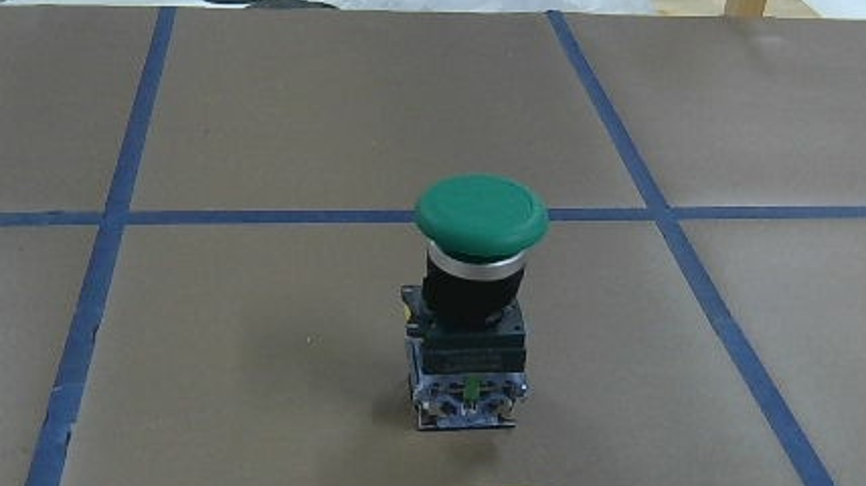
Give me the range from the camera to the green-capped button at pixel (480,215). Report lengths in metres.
0.27
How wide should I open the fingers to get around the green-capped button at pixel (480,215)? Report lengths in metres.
0.04
